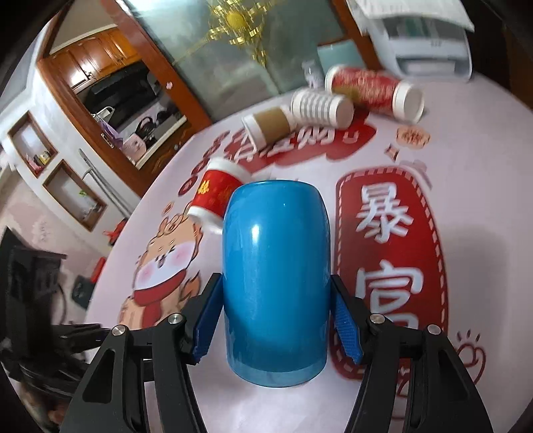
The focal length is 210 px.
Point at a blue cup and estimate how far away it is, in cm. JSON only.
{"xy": [276, 224], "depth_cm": 8.8}
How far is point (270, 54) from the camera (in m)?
0.499
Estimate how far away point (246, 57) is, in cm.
51.6
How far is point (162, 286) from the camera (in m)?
0.259
